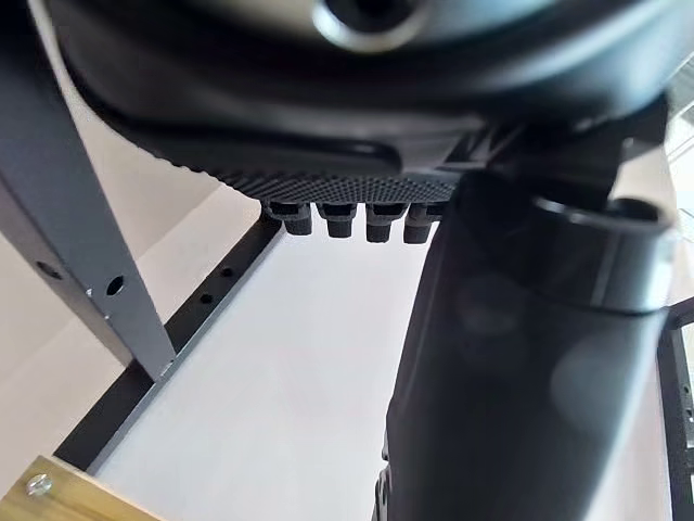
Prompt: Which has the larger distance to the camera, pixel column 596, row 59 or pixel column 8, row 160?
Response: pixel column 8, row 160

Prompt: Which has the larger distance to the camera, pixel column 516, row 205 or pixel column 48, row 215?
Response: pixel column 48, row 215

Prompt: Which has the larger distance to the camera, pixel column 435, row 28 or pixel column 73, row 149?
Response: pixel column 73, row 149

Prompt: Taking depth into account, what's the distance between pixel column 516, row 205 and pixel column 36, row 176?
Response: 11.0 centimeters

